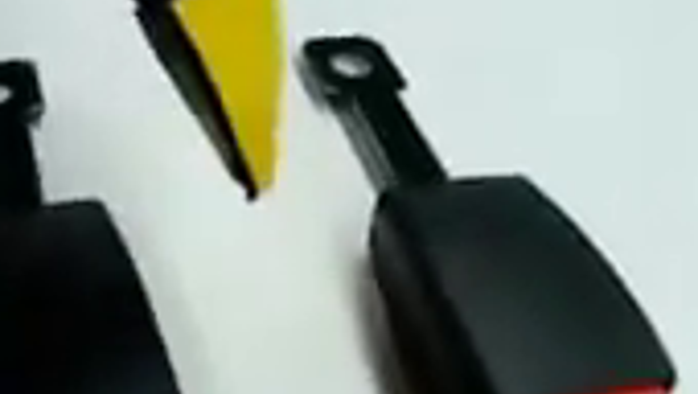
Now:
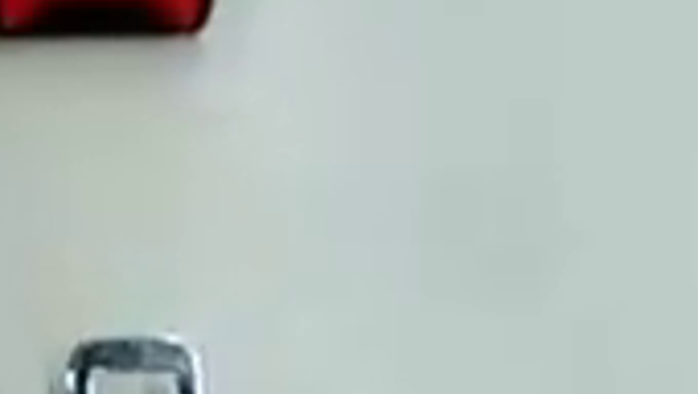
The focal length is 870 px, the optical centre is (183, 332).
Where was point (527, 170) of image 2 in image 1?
out of view
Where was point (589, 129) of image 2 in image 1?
out of view
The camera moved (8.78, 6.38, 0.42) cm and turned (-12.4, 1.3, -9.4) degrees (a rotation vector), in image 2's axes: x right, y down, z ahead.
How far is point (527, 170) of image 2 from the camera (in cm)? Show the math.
Match in image 1: out of view, so can't triangulate
Estimated depth ≈ 18.6 cm
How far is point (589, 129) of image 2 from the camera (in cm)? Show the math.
Match in image 1: out of view, so can't triangulate
Estimated depth ≈ 19.4 cm
